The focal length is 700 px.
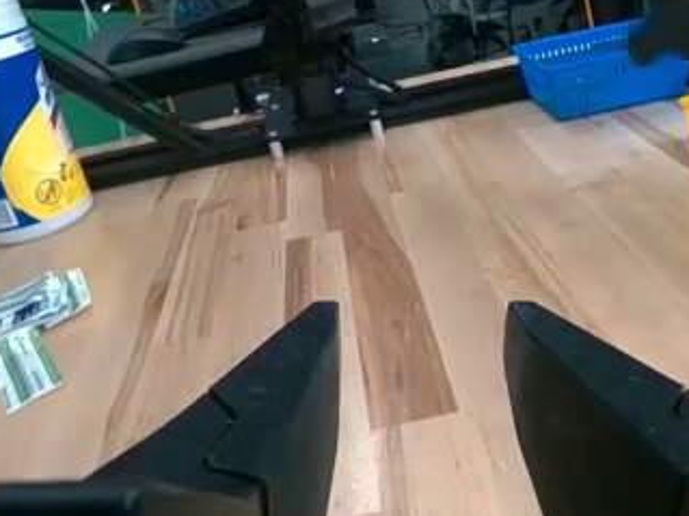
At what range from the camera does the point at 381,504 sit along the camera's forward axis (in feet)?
0.998

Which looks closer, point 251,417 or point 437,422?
point 251,417

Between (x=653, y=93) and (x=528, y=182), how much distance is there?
0.201m

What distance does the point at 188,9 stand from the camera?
1.096m

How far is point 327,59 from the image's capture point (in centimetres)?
71.8

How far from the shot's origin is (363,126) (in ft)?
2.498

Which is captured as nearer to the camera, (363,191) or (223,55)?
(363,191)

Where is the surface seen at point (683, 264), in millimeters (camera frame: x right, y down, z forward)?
(203, 4, 411)

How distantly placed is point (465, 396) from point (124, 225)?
0.411 metres

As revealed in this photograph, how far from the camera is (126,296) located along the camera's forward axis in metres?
0.525

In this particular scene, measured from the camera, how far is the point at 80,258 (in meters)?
0.602

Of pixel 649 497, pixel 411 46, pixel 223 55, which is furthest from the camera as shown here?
pixel 411 46

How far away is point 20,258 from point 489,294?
0.427 meters

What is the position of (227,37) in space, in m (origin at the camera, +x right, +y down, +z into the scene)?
(-0.172, -0.327, 1.025)

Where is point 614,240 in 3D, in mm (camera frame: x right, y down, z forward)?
(176, -11, 449)

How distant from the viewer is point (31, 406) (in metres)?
0.423

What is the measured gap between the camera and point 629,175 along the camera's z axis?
0.530 m

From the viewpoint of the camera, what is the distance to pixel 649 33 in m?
0.377

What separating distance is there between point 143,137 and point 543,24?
2.676 metres

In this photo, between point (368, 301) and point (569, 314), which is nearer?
point (569, 314)

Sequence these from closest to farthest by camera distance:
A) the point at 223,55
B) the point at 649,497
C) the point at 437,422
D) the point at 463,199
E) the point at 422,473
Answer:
the point at 649,497
the point at 422,473
the point at 437,422
the point at 463,199
the point at 223,55

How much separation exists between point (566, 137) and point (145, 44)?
2.303 feet

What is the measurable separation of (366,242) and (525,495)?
262 millimetres
